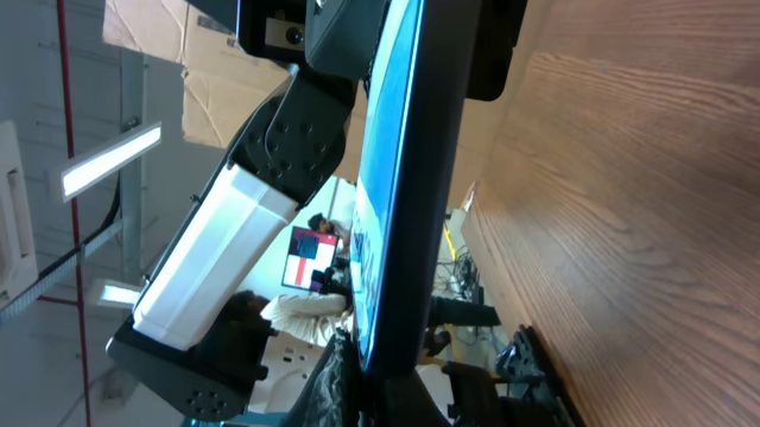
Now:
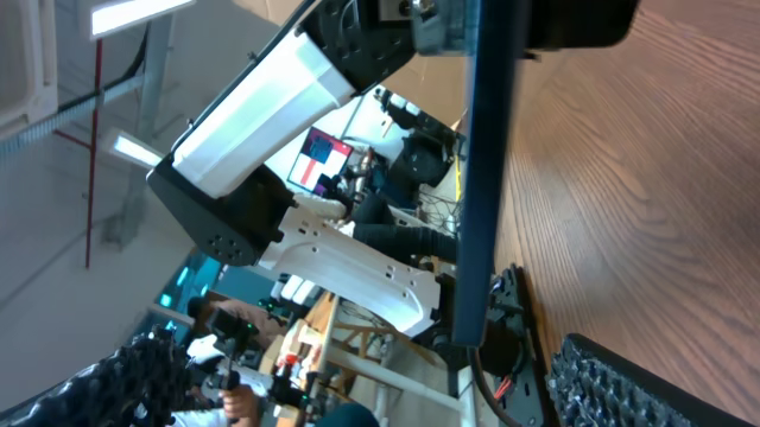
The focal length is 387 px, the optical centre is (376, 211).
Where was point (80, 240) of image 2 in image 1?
[78, 404]
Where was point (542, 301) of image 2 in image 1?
[562, 360]
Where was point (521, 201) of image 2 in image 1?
[509, 255]
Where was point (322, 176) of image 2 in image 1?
[315, 272]
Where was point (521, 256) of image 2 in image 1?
[527, 314]
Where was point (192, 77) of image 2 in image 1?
[170, 209]
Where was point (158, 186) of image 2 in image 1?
[121, 356]
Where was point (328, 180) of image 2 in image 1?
[321, 275]
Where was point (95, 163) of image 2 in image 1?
[85, 318]
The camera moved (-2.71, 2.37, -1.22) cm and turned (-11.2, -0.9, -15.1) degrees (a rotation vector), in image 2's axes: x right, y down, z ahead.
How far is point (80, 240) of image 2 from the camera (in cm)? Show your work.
Match in image 1: (78, 404)
Lens distortion: small
Corrected for the turn = (78, 404) rotated by (11.2, 0.9, 15.1) degrees = (75, 241)
Shift in x = 75 - 80 = -5 px, too small to triangulate
Depth by eye ~ 378.0 cm
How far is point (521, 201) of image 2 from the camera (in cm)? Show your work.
Match in image 1: (509, 255)
Lens distortion: small
Corrected for the turn = (509, 255) rotated by (11.2, 0.9, 15.1) degrees = (508, 214)
Shift in x = 508 - 521 = -13 px
Pixels from centre = 508 - 376 = 132 px
Depth = (focal length * move right - pixels from centre * move ahead) / shift = (387 * (-2.71) - 132 * (-1.22)) / (-13) = (-1048.77 - (-161.04)) / (-13) = -887.73 / (-13) = 68.3 cm
